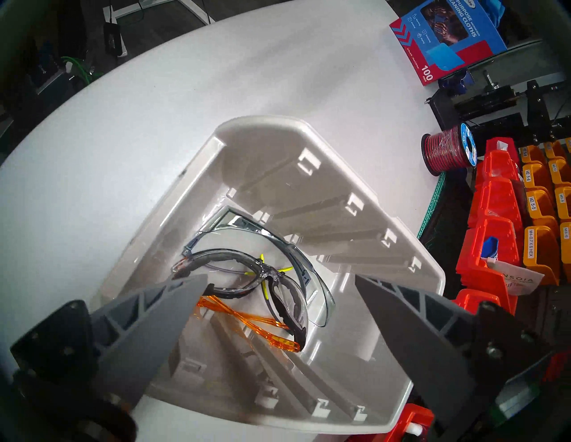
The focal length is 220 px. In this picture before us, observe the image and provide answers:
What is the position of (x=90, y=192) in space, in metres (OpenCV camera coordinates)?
(-0.164, -0.023, 0.163)

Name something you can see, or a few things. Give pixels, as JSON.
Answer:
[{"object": "beige storage box", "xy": [309, 136]}]

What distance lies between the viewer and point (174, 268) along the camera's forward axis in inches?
7.23

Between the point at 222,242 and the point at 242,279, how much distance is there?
4.4 centimetres

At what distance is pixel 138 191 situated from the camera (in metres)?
0.18

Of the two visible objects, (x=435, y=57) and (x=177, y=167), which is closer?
(x=177, y=167)

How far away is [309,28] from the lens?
1.008 ft

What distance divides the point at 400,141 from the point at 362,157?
0.415 ft

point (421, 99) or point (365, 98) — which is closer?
point (365, 98)

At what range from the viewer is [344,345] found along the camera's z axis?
0.714 ft

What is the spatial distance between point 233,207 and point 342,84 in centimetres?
27.4

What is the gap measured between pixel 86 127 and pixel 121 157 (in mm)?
44

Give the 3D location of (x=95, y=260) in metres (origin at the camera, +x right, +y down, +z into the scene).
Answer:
(-0.156, 0.034, 0.161)

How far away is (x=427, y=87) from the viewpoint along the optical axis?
0.49 metres

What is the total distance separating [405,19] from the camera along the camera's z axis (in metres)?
0.41

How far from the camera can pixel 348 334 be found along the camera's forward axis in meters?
0.22

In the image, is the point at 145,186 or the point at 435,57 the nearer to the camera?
the point at 145,186

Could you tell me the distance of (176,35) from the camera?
100.3cm
